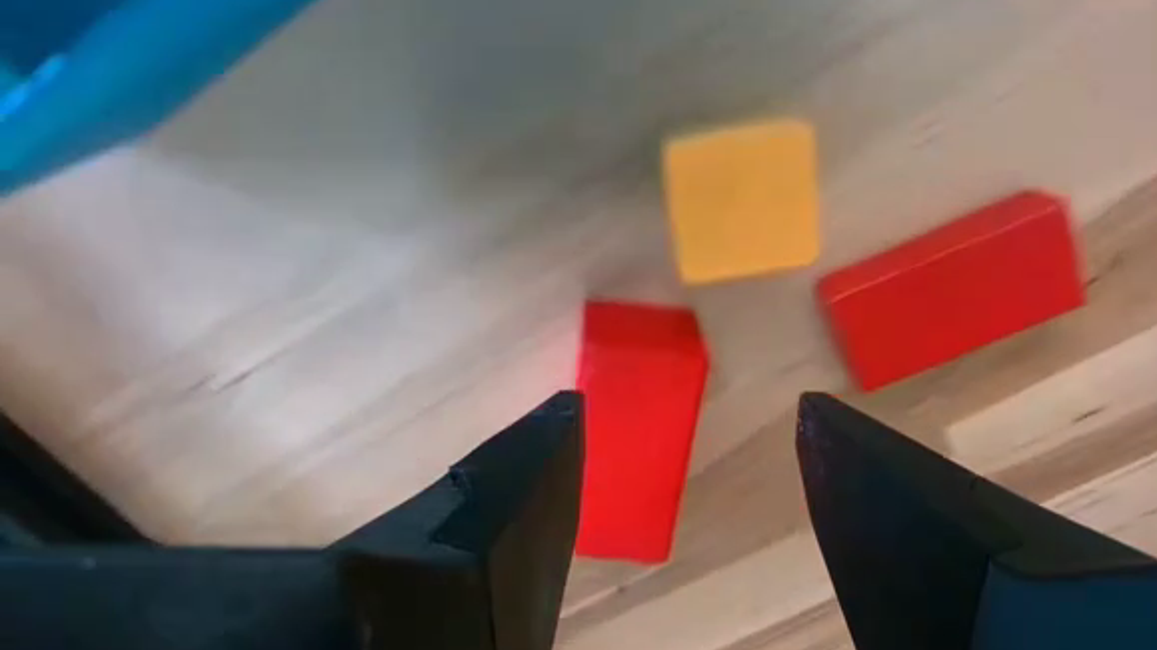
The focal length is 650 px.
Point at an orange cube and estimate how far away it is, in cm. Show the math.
Position in the image: (744, 199)
Edge pixels: (665, 212), (819, 188)
Span in pixels = √((819 − 665)² + (212 − 188)²) = 156 px
Physical span ≈ 3.1 cm
Depth = focal length × physical span / span in pixels = 650 × 3.1 / 156 = 12.9 cm
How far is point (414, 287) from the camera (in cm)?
16.4
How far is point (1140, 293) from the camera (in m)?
0.175
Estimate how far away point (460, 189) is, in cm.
15.5
